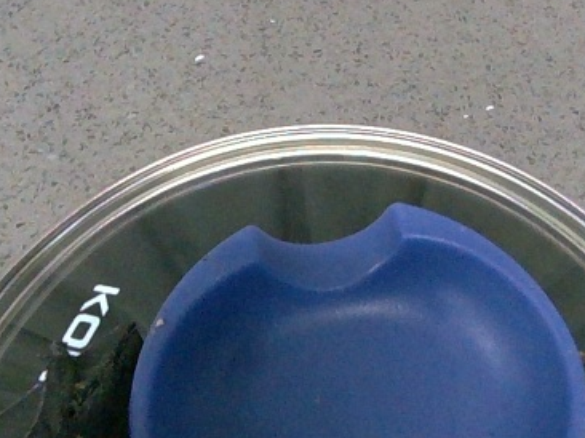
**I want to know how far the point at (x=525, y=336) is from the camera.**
approximately 81 millimetres

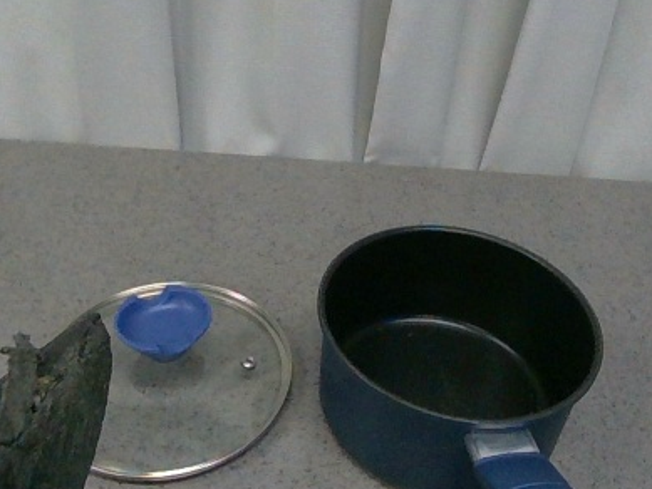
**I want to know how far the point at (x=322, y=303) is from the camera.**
approximately 408 millimetres

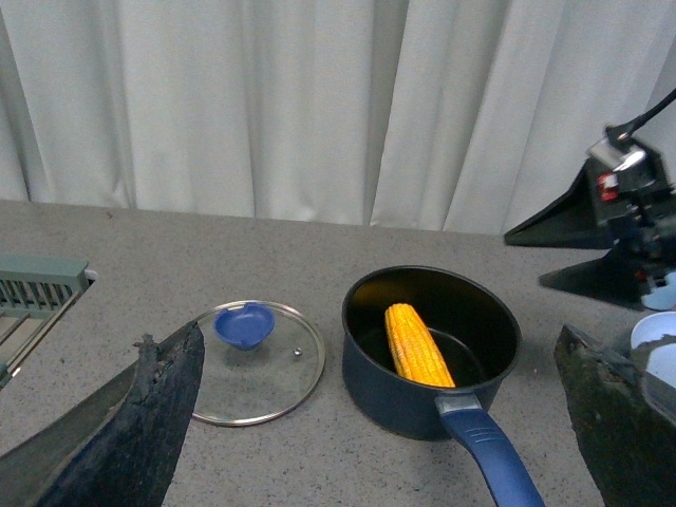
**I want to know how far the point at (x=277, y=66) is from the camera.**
approximately 593 millimetres

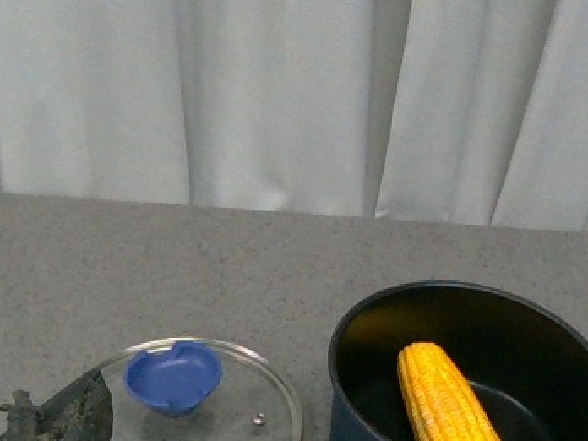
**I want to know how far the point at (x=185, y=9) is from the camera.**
approximately 641 millimetres

